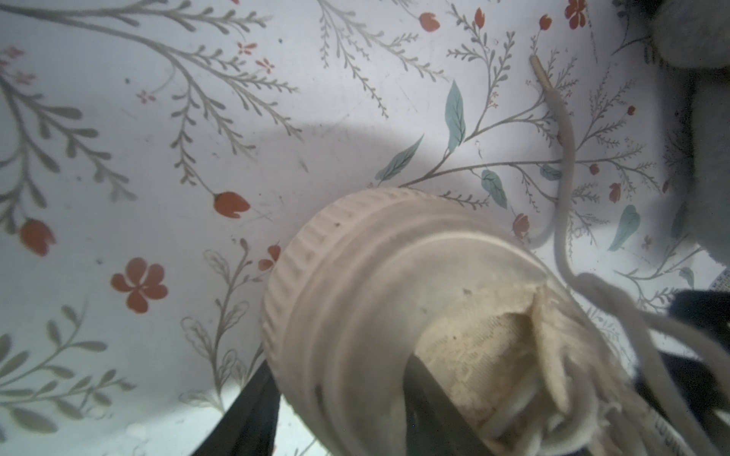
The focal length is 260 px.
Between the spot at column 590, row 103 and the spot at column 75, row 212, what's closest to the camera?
The spot at column 75, row 212

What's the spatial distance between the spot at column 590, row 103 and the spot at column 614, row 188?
Approximately 0.047 m

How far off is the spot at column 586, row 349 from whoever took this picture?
Approximately 0.084 m

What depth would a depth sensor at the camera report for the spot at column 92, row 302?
Approximately 0.080 m

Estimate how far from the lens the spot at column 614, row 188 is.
Approximately 0.140 m

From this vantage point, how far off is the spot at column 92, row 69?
Approximately 0.074 m

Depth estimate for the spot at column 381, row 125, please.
Approximately 0.099 m

